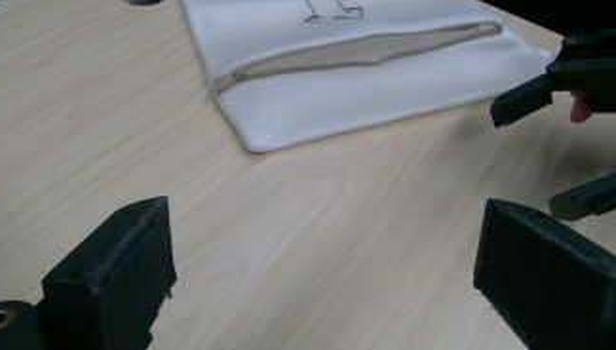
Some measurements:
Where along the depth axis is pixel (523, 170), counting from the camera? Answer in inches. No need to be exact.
13 in, roughly.

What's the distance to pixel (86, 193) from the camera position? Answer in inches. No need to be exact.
Pixel (86, 193) sits about 10 in away.

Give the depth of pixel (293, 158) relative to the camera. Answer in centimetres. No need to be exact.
It's 30 cm away.

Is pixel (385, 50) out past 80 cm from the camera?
No.

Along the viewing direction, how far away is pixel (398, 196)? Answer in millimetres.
The camera is 293 mm from pixel (398, 196).

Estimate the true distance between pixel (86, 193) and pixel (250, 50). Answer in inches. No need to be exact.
About 7 in.

